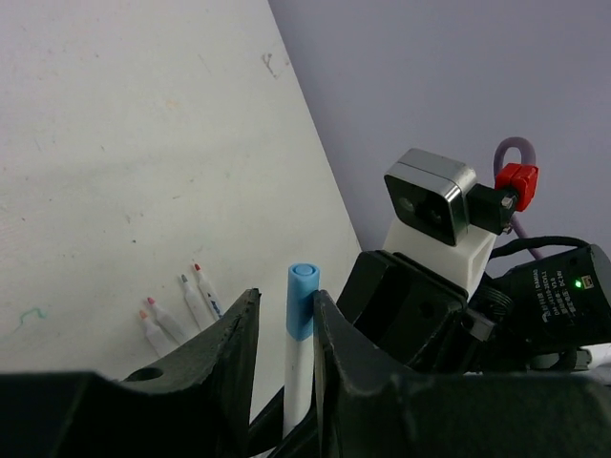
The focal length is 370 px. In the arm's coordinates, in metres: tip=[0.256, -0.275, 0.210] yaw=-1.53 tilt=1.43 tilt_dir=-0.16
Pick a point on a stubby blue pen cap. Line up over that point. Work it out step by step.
Stubby blue pen cap: at (304, 276)
Going straight down, the gripper lands at: (291, 293)
Offset right in the image ≈ -0.005 m, after correcting for the viewing angle (in raw pixels, the point is right of the landing spot)
Offset up in the image ≈ 0.004 m
Image right, in the arm's axes = (cos(yaw), sin(yaw)) = (cos(-1.53), sin(-1.53)) = (0.041, -0.999)
Image up, in the arm's axes = (-sin(yaw), cos(yaw)) = (0.999, 0.041)
Move = offset right · image right + offset up · image up = -0.005 · (0.041, -0.999) + 0.004 · (0.999, 0.041) = (0.004, 0.005) m
Goal = tip + move = (0.256, -0.275) + (0.004, 0.005) = (0.260, -0.270) m
Distance to move = √(0.004² + 0.005²) = 0.006 m
Lined up already (within 0.02 m)? 0.006 < 0.02, so yes
